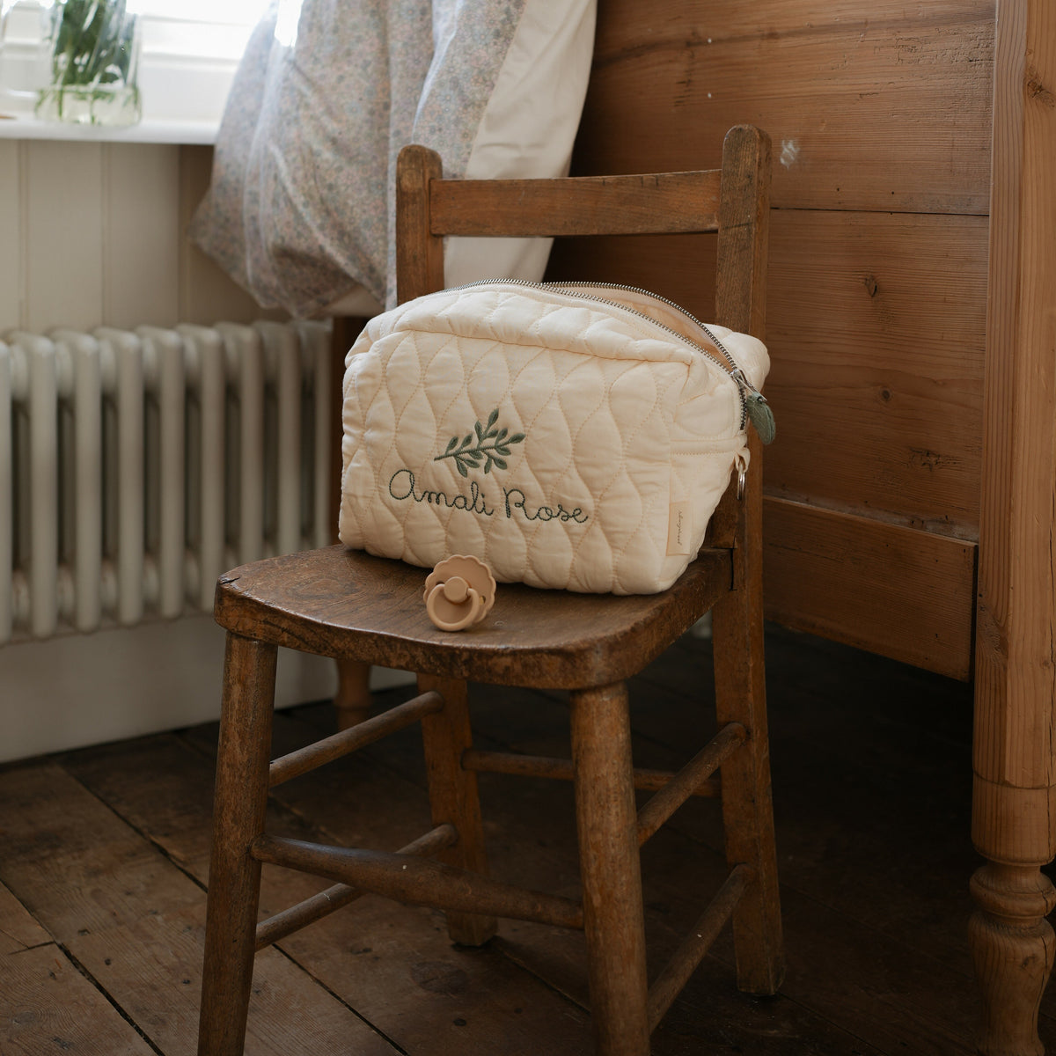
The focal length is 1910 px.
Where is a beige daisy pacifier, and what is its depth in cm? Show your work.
Location: (459, 592)
Edges: (437, 627), (480, 560)
Size in the image = √((480 − 437)² + (627 − 560)²) = 80 px
True size ≈ 4.6 cm
Depth = focal length × true size / size in the image = 1910 × 4.6 / 80 = 109.8 cm
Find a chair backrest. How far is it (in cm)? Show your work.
Location: (602, 213)
Edges: (396, 194), (764, 258)
Size in the image = √((764 − 396)² + (258 − 194)²) = 374 px
True size ≈ 25.6 cm
Depth = focal length × true size / size in the image = 1910 × 25.6 / 374 = 130.7 cm
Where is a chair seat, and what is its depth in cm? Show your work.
Location: (481, 651)
Edges: (216, 605), (697, 618)
Size in the image = √((697 − 216)² + (618 − 605)²) = 481 px
True size ≈ 28.8 cm
Depth = focal length × true size / size in the image = 1910 × 28.8 / 481 = 114.4 cm
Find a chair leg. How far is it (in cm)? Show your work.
Location: (750, 788)
Edges: (734, 592), (762, 992)
Size in the image = √((762 − 734)² + (992 − 592)²) = 401 px
True size ≈ 27.7 cm
Depth = focal length × true size / size in the image = 1910 × 27.7 / 401 = 131.9 cm
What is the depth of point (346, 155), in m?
1.56
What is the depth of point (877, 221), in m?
1.28
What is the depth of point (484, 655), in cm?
108.6
